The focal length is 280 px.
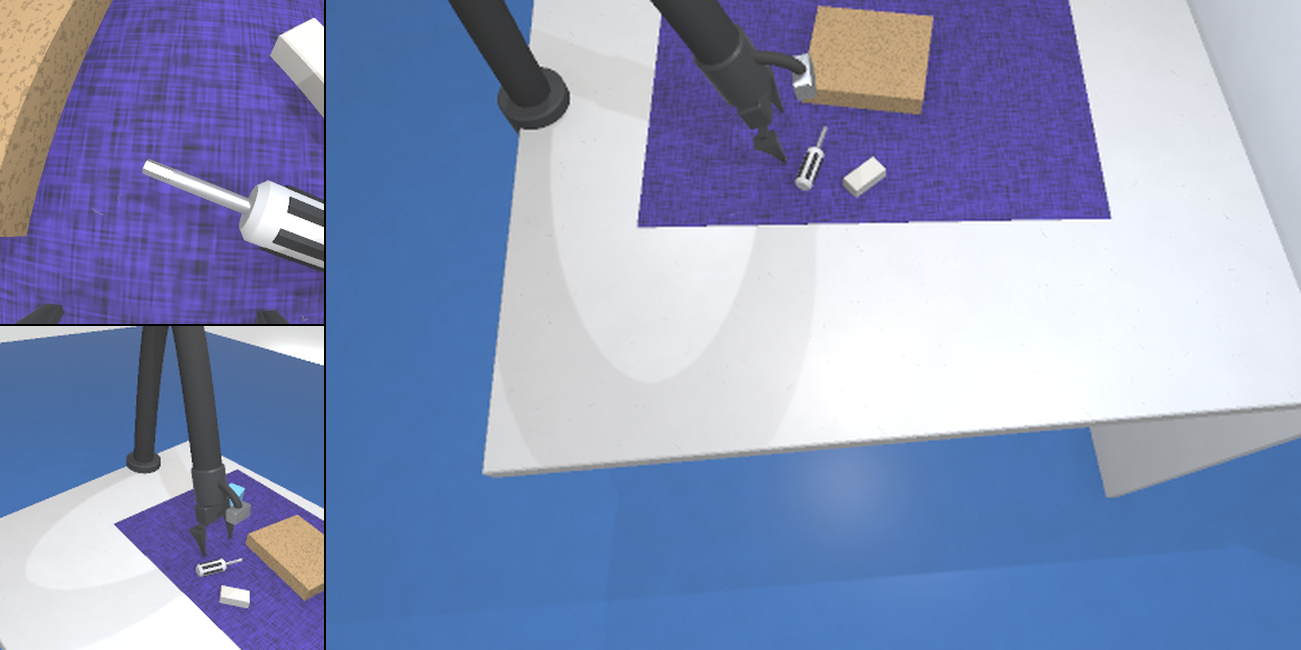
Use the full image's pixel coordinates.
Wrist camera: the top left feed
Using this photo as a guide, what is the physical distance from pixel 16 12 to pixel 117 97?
62 millimetres

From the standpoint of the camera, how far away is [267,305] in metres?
0.090

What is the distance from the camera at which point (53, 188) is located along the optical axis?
0.108 metres

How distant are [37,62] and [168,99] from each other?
0.179 ft

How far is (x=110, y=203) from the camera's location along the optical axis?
0.343 feet

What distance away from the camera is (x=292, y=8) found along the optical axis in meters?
0.121

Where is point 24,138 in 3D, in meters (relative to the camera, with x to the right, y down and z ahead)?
(-0.050, -0.009, 0.092)

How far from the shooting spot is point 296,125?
0.347ft

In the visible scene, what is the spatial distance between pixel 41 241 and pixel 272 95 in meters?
0.116

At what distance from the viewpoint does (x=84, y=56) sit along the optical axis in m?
0.120

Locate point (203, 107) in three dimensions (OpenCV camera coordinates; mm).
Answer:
(17, -22, 111)

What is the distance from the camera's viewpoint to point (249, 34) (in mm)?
118

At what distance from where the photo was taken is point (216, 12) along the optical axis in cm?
12.3
